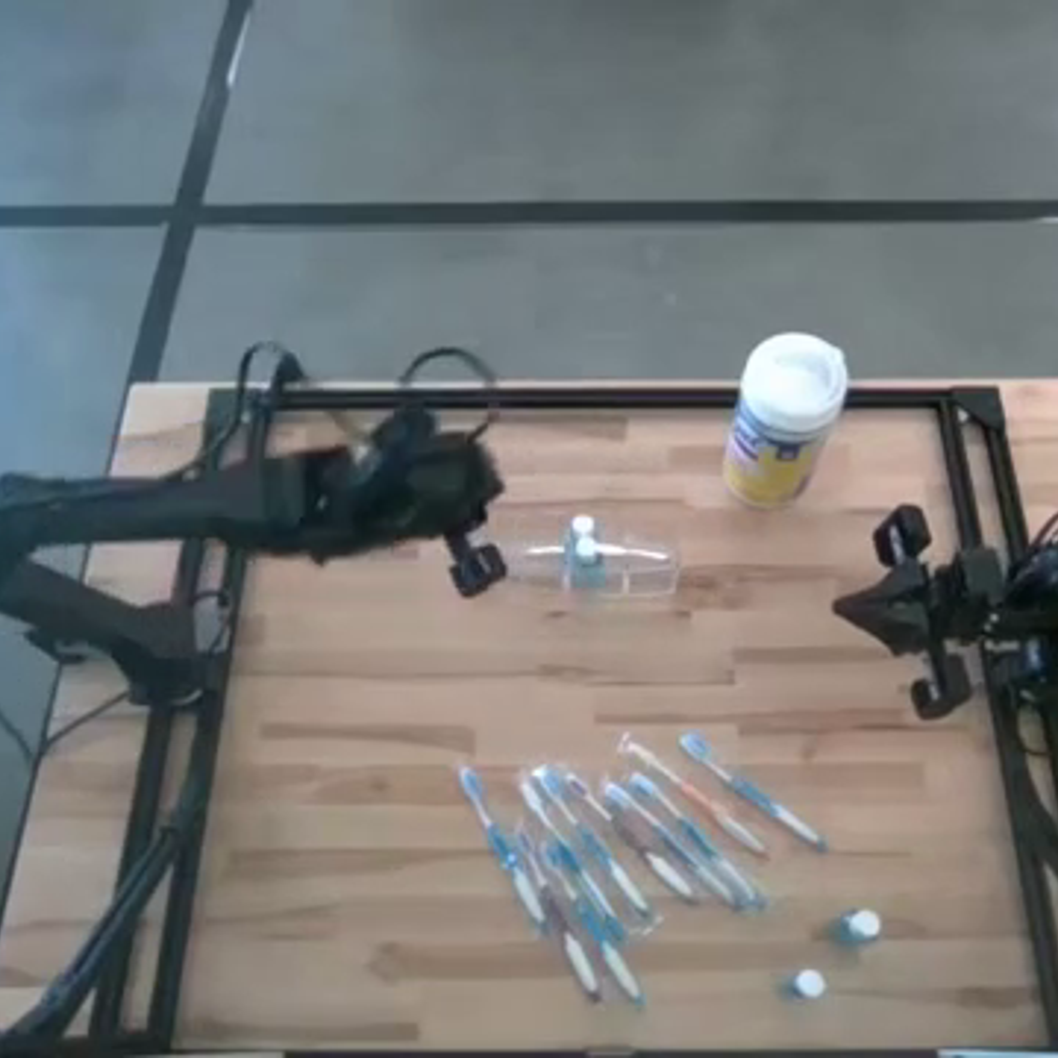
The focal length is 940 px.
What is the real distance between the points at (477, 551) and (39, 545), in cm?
33.9
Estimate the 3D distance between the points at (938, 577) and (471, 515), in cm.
42.2
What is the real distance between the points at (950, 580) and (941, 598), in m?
0.018
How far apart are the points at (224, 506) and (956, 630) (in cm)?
62.1
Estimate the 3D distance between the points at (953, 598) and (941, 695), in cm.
8.6
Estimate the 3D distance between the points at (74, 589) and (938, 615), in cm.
76.3
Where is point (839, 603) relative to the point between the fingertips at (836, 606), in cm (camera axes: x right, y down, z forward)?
0.2, -0.3, -0.1
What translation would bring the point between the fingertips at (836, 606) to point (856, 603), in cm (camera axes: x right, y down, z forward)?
2.0, -0.2, 0.5
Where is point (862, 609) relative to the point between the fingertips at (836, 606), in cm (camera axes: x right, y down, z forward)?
2.1, 0.2, -0.6
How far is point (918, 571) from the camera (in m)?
0.834
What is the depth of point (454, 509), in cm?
82.1
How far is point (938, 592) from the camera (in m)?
0.837
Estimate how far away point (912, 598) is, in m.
0.842
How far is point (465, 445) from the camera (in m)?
0.799
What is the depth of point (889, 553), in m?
0.895
